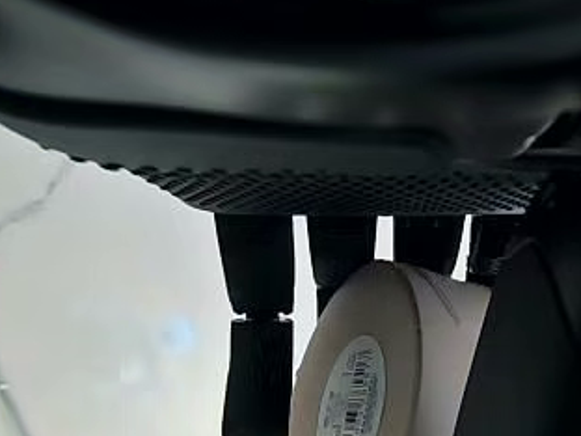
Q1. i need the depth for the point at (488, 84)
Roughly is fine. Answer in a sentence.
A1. I'd estimate 54 mm.

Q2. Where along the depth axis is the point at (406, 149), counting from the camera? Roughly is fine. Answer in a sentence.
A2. It's about 64 mm away.

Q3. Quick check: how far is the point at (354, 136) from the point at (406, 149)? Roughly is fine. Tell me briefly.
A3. approx 6 mm

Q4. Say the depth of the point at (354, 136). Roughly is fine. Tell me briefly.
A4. 63 mm or so.

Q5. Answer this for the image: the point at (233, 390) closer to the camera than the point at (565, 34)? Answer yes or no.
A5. No.

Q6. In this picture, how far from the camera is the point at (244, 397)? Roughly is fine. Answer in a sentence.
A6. I'd say 142 mm.

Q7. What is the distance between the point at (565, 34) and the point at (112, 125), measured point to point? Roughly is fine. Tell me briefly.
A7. Approximately 47 mm.

